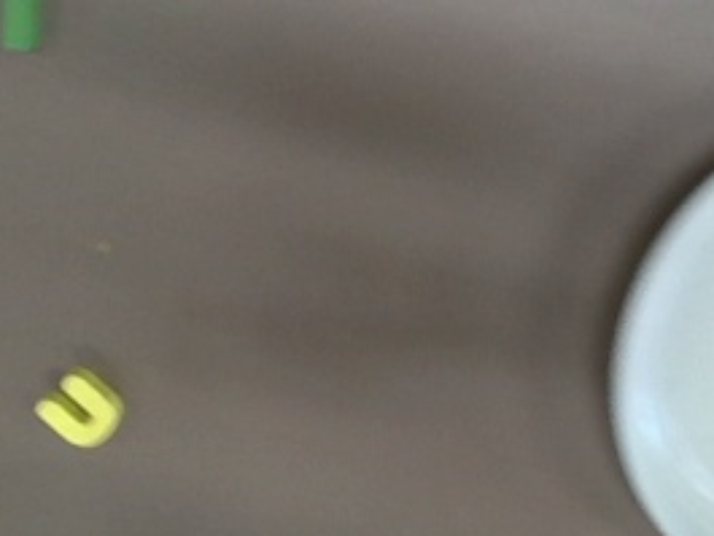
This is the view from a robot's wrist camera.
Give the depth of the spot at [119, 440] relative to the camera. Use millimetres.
396mm
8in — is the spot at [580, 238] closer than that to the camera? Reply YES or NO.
NO
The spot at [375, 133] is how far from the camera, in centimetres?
35cm
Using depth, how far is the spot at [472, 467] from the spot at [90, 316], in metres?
0.15m
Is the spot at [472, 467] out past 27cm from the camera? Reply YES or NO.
YES
